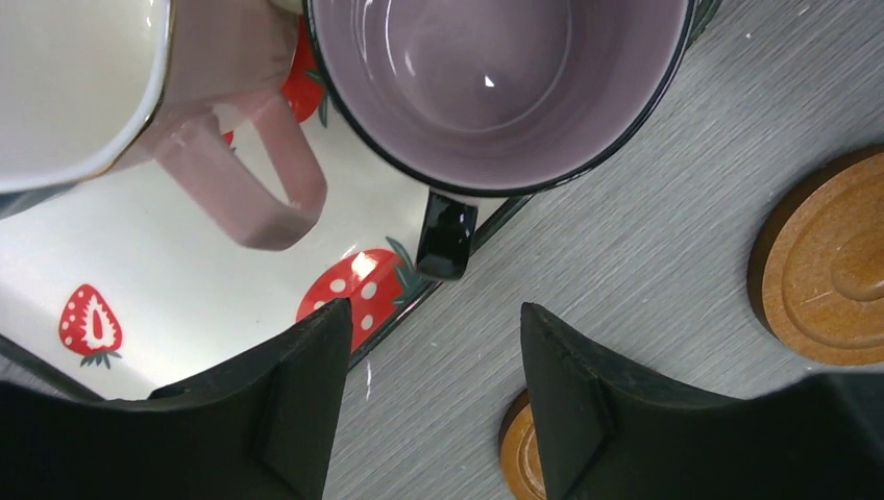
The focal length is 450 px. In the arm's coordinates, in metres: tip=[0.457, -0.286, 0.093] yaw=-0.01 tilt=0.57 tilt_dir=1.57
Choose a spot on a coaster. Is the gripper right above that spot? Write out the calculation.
Coaster: pixel (817, 252)
Going straight down, the gripper lands at: (437, 247)
Error right in the picture ≈ 0.176 m
Error up in the picture ≈ 0.000 m
Picture right, in the arm's axes = (cos(yaw), sin(yaw)) = (cos(-0.01), sin(-0.01)) = (1.000, -0.010)
Picture up, in the arm's axes = (-sin(yaw), cos(yaw)) = (0.010, 1.000)
Move = error right × picture right + error up × picture up = 0.176 × (1.000, -0.010) + 0.000 × (0.010, 1.000) = (0.176, -0.002) m
Target = tip + move = (0.457, -0.286) + (0.176, -0.002) = (0.633, -0.288) m
Distance to move = √(0.176² + (-0.002)²) = 0.176 m
Lined up (within 0.02 m)? 0.176 ≥ 0.02, so no
